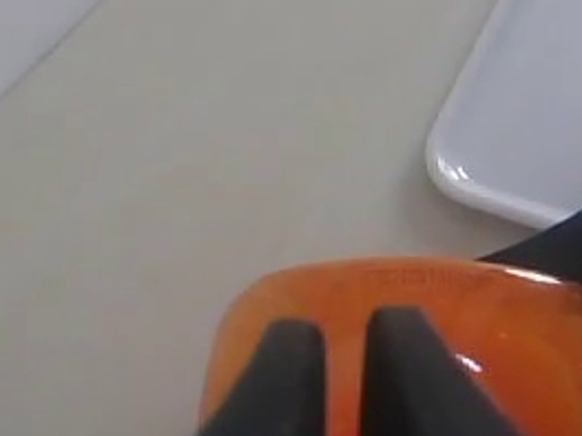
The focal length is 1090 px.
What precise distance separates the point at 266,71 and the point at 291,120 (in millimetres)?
35

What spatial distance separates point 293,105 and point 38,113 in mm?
122

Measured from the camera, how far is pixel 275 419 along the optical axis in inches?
3.66

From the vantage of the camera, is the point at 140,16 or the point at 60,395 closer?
the point at 60,395

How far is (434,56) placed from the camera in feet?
1.700

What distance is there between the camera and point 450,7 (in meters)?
0.537

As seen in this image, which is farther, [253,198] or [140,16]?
[140,16]

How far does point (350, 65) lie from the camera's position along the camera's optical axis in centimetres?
52.0

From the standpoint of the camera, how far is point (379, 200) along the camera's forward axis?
0.469 meters

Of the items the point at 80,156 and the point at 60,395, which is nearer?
the point at 60,395

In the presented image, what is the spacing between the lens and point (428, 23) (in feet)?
1.746

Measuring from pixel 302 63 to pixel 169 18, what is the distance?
7.9cm

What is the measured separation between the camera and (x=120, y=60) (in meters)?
0.540

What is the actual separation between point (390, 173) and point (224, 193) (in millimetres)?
74

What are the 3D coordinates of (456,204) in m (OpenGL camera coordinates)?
(0.071, 0.006, -0.464)

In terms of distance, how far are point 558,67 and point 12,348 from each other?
272mm

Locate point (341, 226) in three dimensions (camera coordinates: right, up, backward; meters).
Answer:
(0.022, -0.004, -0.464)

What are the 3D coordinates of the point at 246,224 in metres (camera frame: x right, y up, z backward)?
(-0.019, -0.003, -0.470)

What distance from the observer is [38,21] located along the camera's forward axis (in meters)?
0.524

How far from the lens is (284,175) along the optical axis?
1.587 feet

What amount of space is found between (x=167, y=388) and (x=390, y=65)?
0.191m
